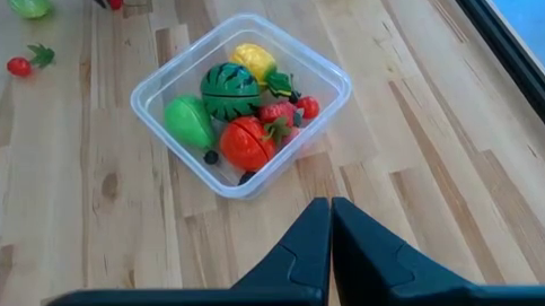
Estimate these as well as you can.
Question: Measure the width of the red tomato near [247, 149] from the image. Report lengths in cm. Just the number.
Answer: 5.2

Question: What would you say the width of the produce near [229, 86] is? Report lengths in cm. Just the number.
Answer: 5.6

